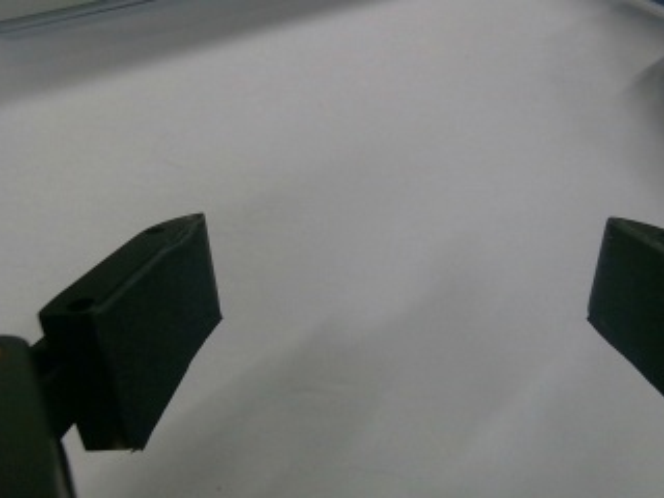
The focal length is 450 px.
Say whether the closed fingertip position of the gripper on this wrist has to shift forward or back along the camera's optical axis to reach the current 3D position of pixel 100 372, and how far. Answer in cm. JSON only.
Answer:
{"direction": "back", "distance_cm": 4.2}

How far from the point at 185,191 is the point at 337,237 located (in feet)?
0.185

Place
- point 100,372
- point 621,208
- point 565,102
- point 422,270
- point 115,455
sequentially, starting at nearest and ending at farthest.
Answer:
point 100,372, point 115,455, point 422,270, point 621,208, point 565,102

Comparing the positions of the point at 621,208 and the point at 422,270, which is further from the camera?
the point at 621,208

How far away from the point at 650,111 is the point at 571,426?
17.8 cm

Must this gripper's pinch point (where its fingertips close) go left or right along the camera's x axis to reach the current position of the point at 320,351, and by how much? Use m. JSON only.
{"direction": "left", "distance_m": 0.023}

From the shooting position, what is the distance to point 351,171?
0.178m

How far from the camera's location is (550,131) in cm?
20.0

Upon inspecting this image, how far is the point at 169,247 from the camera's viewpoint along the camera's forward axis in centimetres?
8.3

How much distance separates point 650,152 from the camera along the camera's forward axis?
0.199 meters

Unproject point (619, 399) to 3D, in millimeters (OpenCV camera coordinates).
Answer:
(91, 48, 134)

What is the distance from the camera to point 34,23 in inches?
8.19

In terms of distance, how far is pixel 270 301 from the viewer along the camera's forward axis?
14.4cm

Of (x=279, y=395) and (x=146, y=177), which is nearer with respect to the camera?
(x=279, y=395)

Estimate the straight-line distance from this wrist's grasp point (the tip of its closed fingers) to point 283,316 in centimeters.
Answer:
5.1

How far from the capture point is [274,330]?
0.139m

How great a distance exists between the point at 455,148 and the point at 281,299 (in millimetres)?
101

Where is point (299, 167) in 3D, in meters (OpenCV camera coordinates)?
(-0.012, -0.032, 0.177)

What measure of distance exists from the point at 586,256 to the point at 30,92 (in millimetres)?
225

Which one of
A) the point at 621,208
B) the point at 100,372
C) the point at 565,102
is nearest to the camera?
the point at 100,372

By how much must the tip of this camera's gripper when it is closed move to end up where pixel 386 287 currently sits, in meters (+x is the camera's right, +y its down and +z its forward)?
(-0.002, 0.011, 0.040)

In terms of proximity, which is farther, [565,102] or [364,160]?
[565,102]

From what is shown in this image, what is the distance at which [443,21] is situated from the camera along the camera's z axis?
0.243 meters

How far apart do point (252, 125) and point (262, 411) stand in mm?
114

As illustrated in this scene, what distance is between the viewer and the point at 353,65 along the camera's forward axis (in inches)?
8.45

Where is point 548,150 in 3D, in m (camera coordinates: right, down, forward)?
(0.097, -0.044, 0.193)

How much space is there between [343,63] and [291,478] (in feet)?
0.584
